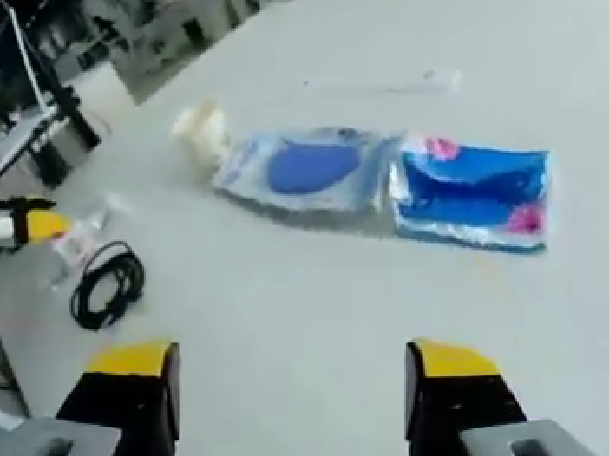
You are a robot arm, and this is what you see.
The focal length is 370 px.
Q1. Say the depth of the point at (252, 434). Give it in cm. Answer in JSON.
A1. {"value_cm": 22.5}

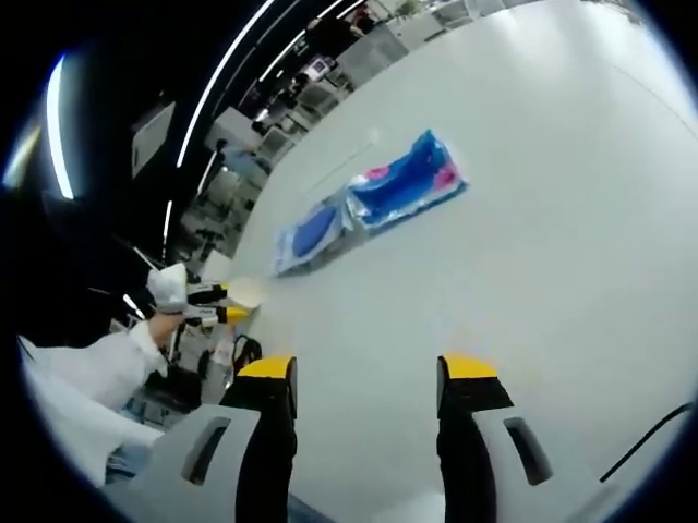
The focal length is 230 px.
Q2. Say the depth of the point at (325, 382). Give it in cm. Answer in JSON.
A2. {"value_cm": 21.3}

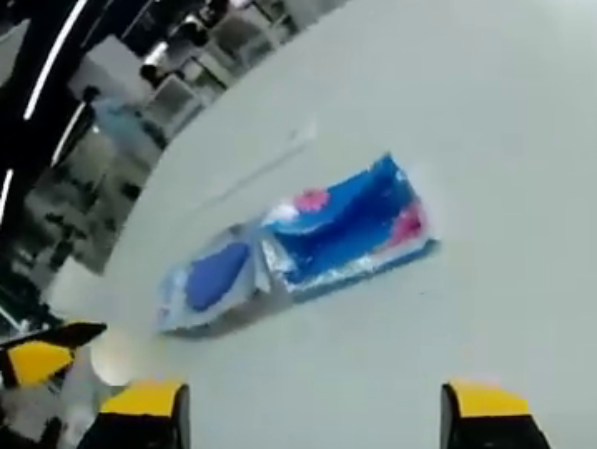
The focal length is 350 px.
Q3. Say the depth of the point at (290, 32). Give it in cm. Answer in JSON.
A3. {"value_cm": 262.8}

